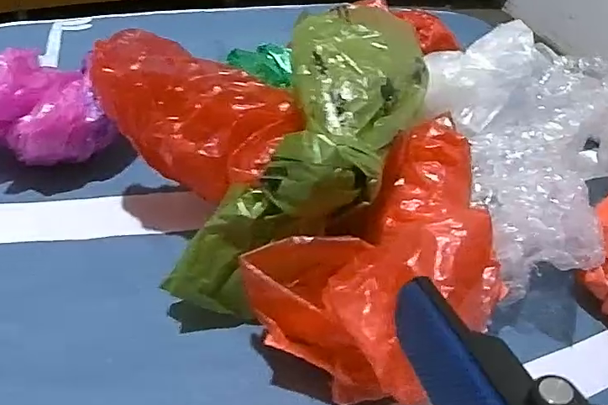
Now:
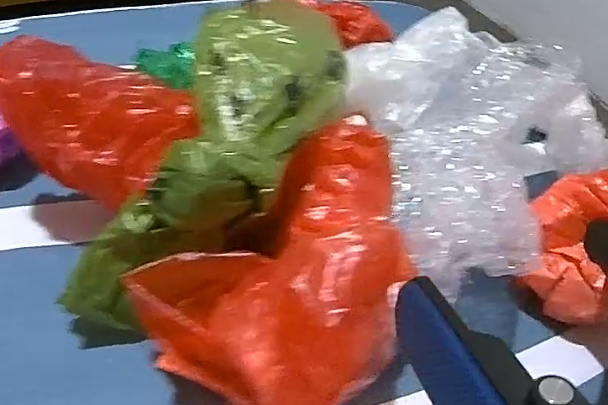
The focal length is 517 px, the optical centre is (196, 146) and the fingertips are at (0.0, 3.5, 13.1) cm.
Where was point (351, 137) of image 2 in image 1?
[439, 136]
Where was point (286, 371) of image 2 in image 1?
[396, 346]
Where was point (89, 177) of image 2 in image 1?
[191, 168]
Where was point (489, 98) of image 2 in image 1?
[553, 107]
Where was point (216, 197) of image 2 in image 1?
[331, 186]
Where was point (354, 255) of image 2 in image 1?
[457, 239]
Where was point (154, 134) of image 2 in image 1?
[257, 128]
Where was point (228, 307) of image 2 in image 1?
[340, 287]
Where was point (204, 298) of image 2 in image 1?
[309, 281]
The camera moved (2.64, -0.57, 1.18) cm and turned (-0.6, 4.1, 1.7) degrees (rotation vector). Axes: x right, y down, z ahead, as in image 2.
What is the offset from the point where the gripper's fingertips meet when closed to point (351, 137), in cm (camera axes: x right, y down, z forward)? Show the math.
Match in image 1: (439, 136)
Lens distortion: too large to triangulate
Depth ≈ 19.8 cm
Right of the camera ≈ 6.1 cm
Down from the camera ≈ -0.4 cm
Offset = (right, down, depth) - fingertips = (6.1, -0.4, 19.8) - (0.0, 3.5, 13.1) = (6.1, -3.9, 6.7) cm
If I closed now, would that point be between the fingertips? no
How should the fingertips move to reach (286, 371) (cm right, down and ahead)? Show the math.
Match in image 1: (396, 346)
Lens distortion: too large to triangulate
Depth ≈ 12.9 cm
Right of the camera ≈ 2.4 cm
Down from the camera ≈ 6.1 cm
Offset = (right, down, depth) - fingertips = (2.4, 6.1, 12.9) - (0.0, 3.5, 13.1) = (2.4, 2.6, -0.2) cm
If I closed now, would that point be between the fingertips? no
